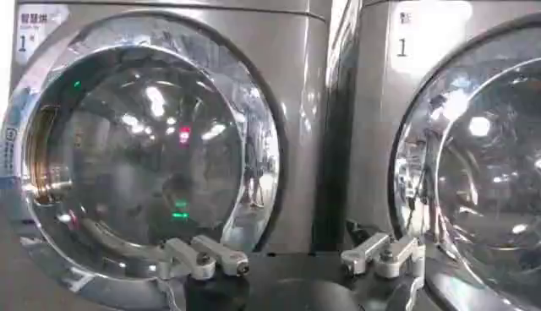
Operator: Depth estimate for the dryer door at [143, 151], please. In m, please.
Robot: about 0.595 metres
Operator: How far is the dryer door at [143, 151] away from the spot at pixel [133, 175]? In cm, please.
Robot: about 5.6 centimetres
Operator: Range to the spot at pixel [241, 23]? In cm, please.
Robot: about 57.8 centimetres
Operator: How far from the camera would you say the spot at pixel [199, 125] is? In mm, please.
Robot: about 588 millimetres
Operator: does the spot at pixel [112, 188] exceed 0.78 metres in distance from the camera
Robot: no
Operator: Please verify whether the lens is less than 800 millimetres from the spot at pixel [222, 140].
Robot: yes
